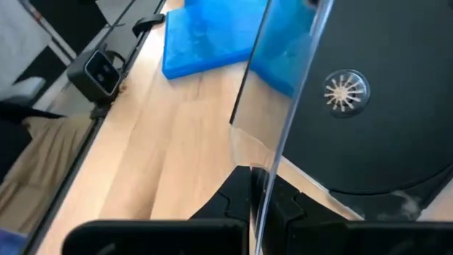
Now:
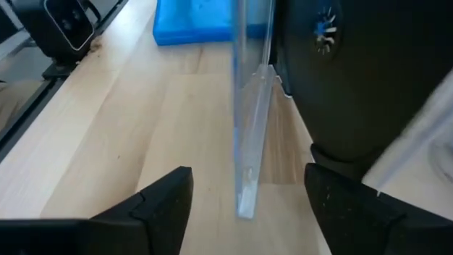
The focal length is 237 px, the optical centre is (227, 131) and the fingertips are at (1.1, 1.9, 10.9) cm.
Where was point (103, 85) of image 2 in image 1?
[131, 118]
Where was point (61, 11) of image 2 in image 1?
[96, 69]
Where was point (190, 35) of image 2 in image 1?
[192, 68]
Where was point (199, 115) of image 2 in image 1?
[198, 134]
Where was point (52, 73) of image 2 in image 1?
[95, 114]
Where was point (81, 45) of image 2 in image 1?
[112, 90]
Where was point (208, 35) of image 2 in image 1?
[205, 65]
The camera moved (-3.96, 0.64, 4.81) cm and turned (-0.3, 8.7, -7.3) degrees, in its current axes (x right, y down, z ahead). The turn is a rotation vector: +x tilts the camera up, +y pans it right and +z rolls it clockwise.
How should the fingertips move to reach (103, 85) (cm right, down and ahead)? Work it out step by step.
In image 1: (131, 118)
Lens distortion: small
Corrected for the turn = (131, 118) rotated by (0.3, -8.7, 7.3) degrees = (89, 100)
Parallax in y = 100 - 85 = 15 px
Pixels from centre = 100 - 131 = -31 px
Depth = (focal length * move down - pixels from centre * move ahead) / parallax = (237 * 0.64 - (-31) * 4.81) / 15 = (151.68 - (-149.11)) / 15 = 300.79 / 15 = 20.1 cm
Right of the camera = (x - centre x) * depth / focal length = (103 - 227) * 20.1 / 237 = -10.5 cm
Down from the camera = (y - centre y) * depth / focal length = (85 - 131) * 20.1 / 237 = -3.9 cm
Offset = (right, down, depth) - fingertips = (-10.5, -3.9, 20.1) - (1.1, 1.9, 10.9) = (-11.6, -5.8, 9.2) cm
Between the fingers? no
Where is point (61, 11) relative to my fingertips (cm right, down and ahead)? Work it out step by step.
In image 1: (96, 69)
Lens distortion: small
Corrected for the turn = (96, 69) rotated by (0.3, -8.7, 7.3) degrees = (55, 41)
Parallax in y = 41 - 11 = 30 px
Pixels from centre = 41 - 131 = -90 px
Depth = (focal length * move down - pixels from centre * move ahead) / parallax = (237 * 0.64 - (-90) * 4.81) / 30 = (151.68 - (-432.9)) / 30 = 584.58 / 30 = 19.5 cm
Right of the camera ≈ -13.9 cm
Down from the camera ≈ -10.1 cm
Offset = (right, down, depth) - fingertips = (-13.9, -10.1, 19.5) - (1.1, 1.9, 10.9) = (-15.0, -12.0, 8.6) cm
Between the fingers? no
